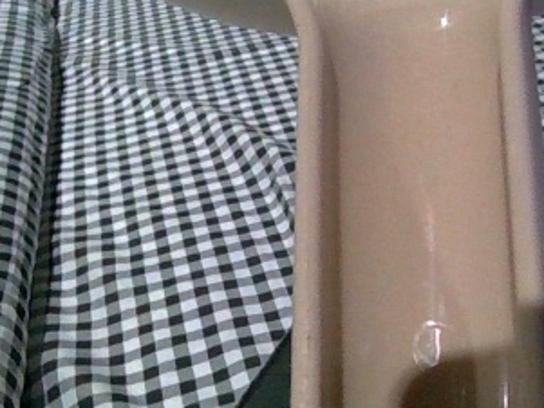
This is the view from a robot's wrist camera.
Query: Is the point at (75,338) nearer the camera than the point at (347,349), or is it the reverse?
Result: point at (347,349)
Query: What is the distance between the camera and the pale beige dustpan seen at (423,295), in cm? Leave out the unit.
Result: 8.3
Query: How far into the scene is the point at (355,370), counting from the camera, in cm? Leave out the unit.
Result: 8.0
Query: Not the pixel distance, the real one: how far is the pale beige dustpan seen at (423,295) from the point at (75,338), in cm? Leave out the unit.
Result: 46.6
